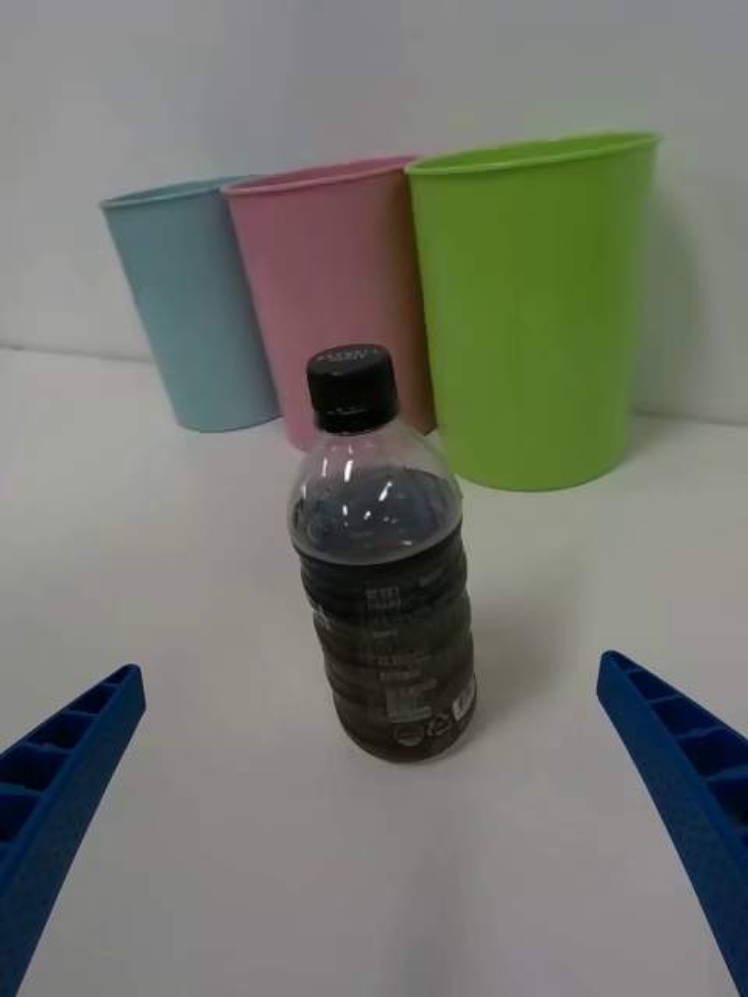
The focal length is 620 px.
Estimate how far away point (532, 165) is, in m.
0.339
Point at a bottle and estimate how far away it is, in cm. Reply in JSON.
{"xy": [374, 527], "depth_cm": 21.7}
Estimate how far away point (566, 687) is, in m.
0.305
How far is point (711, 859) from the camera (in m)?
0.091
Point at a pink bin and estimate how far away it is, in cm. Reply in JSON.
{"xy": [320, 257], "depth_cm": 45.2}
